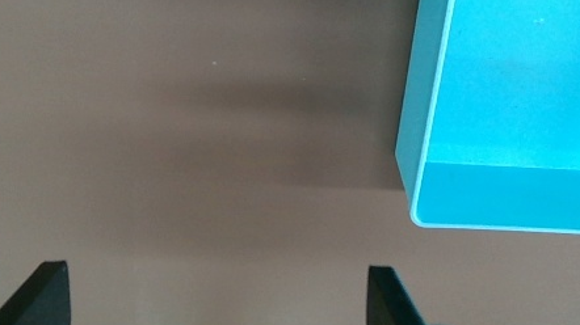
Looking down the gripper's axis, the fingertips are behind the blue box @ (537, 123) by 34 cm.
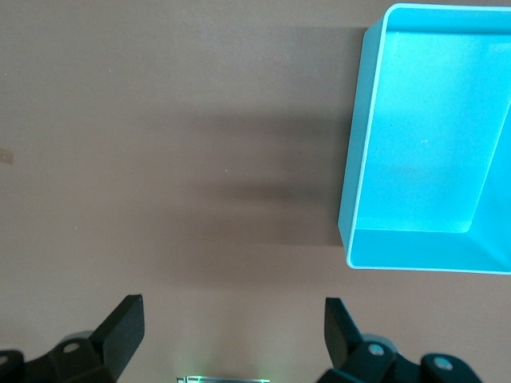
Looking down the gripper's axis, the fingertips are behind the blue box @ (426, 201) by 33 cm.
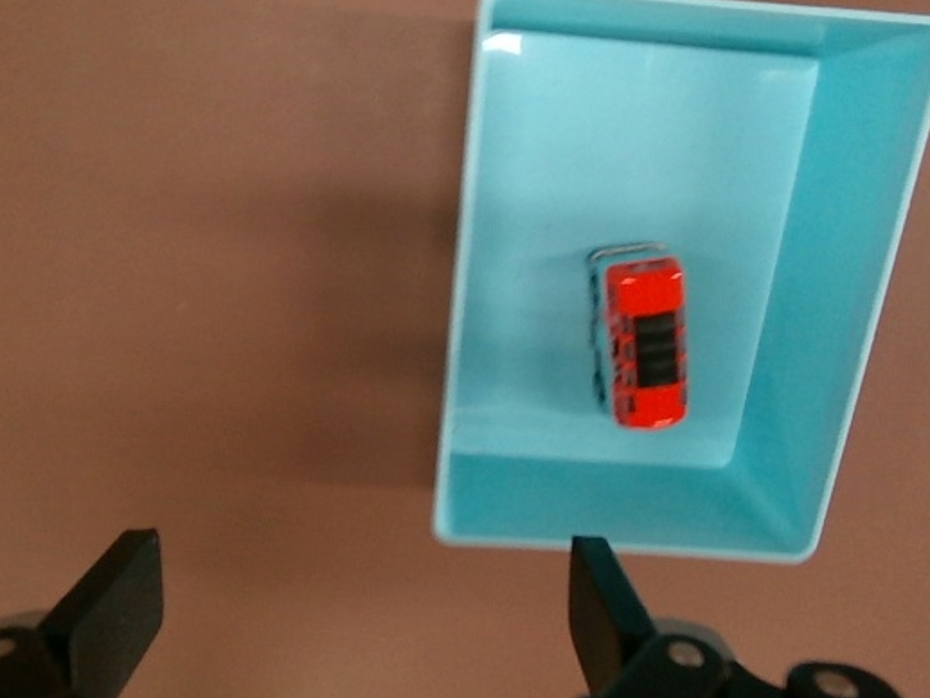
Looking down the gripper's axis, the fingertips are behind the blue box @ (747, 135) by 31 cm.
